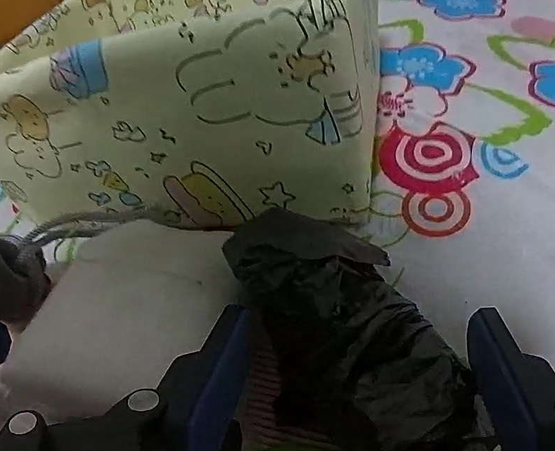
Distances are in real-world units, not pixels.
Q1. The spot at pixel (x=307, y=162) and the spot at pixel (x=456, y=204): distance?
A1. 0.070 m

Q2. How much further from the camera does the spot at pixel (x=349, y=228) appear to be than the spot at pixel (x=435, y=317)?
A2. 0.037 m

Q3. Measure the straight-line distance from the spot at pixel (x=60, y=86) to the spot at pixel (x=435, y=317).
A3. 0.162 m

Q4. What's the range from the camera to the spot at pixel (x=307, y=162)?
A4. 0.154 m

Q5. Estimate the true distance between the spot at pixel (x=353, y=261) and the spot at pixel (x=498, y=114).
A5. 0.144 m

Q6. Of the spot at pixel (x=498, y=114) and the spot at pixel (x=60, y=86), which has the smaller depth?
A6. The spot at pixel (x=60, y=86)

